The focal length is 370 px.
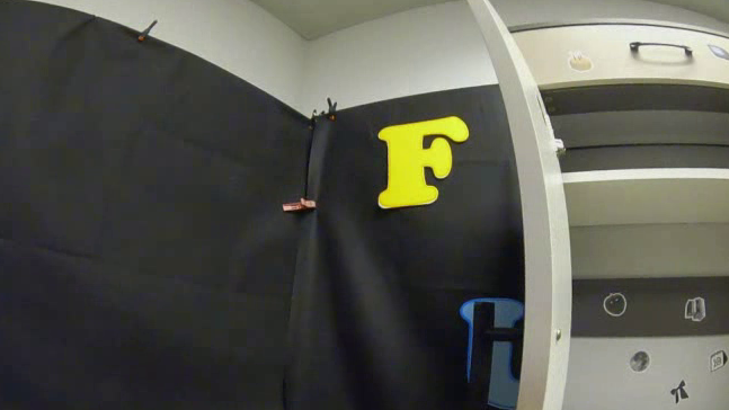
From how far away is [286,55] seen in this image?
157.4cm

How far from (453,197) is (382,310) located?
0.39 metres

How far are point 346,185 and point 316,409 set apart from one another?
0.76 m

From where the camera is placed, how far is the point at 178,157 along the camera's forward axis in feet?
2.60

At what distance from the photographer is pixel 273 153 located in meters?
1.06

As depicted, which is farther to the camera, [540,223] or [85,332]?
[85,332]

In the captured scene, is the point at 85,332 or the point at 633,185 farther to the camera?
the point at 85,332

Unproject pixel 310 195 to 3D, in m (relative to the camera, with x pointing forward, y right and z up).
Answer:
(1.119, -0.167, 0.037)

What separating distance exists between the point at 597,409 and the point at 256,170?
3.451ft

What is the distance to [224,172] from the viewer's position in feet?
2.94

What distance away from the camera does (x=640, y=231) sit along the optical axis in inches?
21.56

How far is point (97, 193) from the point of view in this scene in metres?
0.60

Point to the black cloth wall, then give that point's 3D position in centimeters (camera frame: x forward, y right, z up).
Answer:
(89,250), at (56.2, -54.2, -6.7)

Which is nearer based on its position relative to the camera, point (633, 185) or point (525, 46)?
point (633, 185)

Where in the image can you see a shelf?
[681,195]

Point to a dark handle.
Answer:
[659, 50]

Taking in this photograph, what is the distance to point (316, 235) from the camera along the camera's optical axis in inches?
41.55

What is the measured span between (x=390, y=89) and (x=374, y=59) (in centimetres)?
24.8

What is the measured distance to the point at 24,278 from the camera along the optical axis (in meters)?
0.43

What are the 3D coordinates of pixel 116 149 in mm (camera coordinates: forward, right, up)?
(661, -533, 178)

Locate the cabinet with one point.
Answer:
[675, 273]
